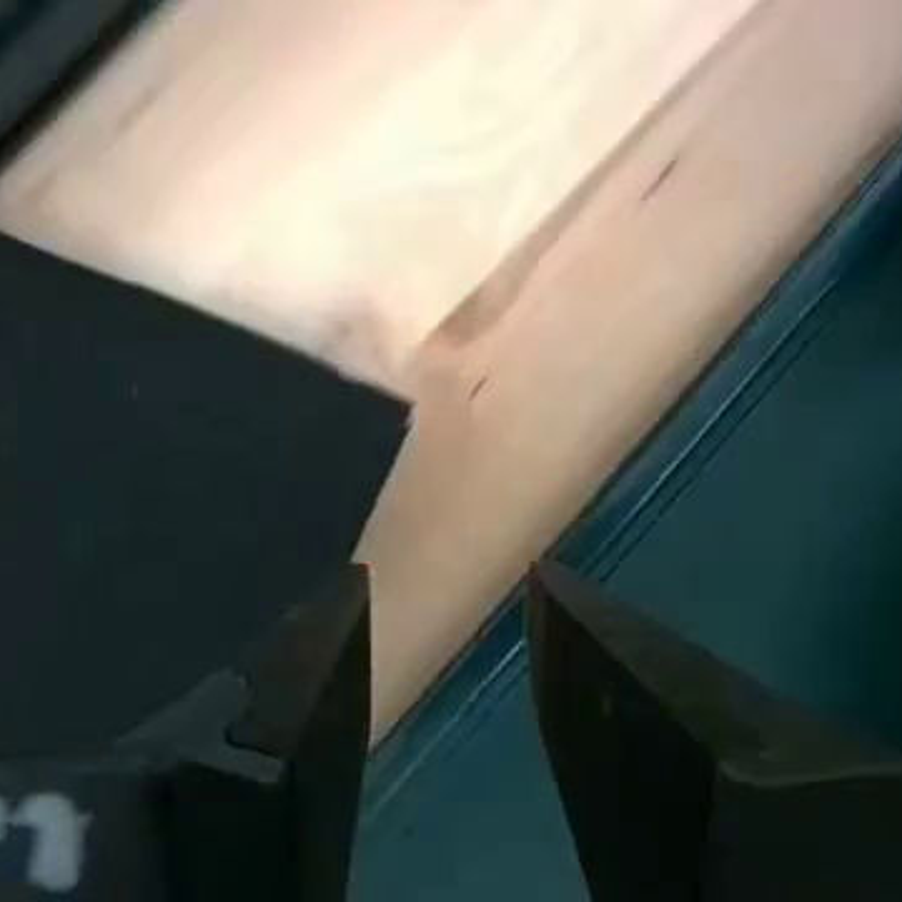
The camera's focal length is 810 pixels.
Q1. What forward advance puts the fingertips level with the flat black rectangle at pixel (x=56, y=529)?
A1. 0.08 m

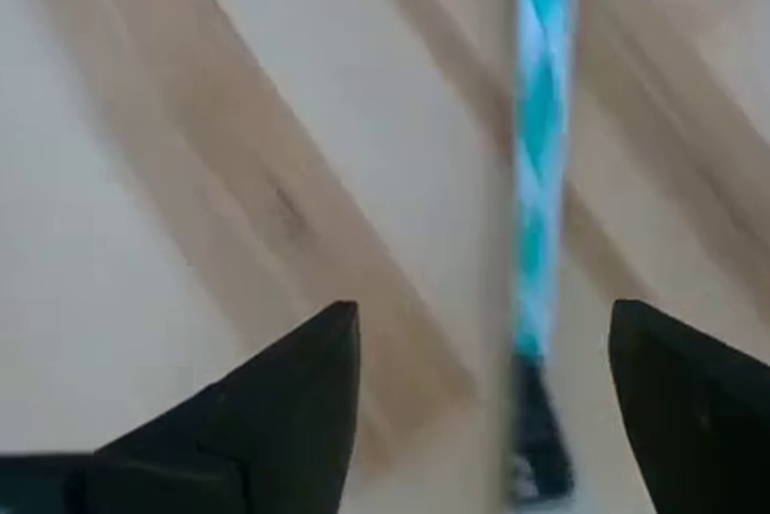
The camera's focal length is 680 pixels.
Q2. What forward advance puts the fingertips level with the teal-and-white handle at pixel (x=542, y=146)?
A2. 0.05 m

